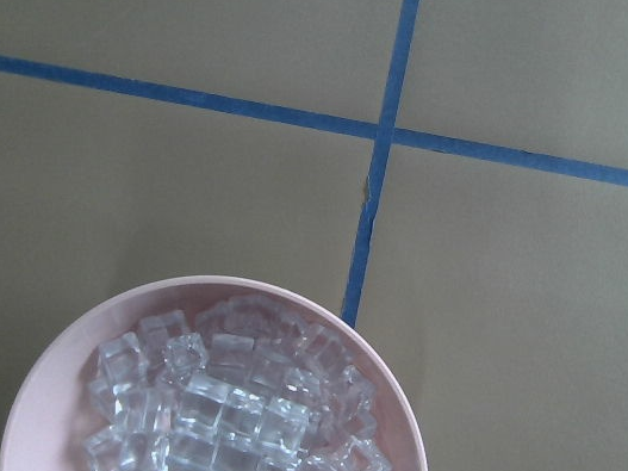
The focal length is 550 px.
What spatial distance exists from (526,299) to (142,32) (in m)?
0.295

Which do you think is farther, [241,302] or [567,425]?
[567,425]

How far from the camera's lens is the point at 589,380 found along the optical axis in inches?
13.29

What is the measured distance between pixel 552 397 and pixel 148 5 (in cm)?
35.6

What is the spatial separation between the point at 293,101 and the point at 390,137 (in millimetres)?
65

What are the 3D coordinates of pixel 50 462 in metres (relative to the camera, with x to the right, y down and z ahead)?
(-0.138, 0.119, 0.293)

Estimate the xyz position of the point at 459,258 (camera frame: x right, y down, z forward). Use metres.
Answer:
(0.092, 0.014, 0.343)

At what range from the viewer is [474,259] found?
1.124ft

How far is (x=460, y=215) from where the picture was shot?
343 millimetres

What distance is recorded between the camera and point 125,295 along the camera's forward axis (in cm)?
25.9

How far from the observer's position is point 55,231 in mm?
361

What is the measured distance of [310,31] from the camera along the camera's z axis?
350mm

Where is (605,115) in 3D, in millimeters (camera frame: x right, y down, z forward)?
(182, -75, 337)

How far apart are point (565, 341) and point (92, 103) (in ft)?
1.101

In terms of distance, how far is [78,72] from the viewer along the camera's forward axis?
1.179ft

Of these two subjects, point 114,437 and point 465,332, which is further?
point 465,332

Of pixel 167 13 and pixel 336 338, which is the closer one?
pixel 336 338

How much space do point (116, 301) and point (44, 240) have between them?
13.3cm

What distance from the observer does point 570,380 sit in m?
0.338

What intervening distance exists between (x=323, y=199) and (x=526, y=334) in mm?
153

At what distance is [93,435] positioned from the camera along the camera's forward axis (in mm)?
315
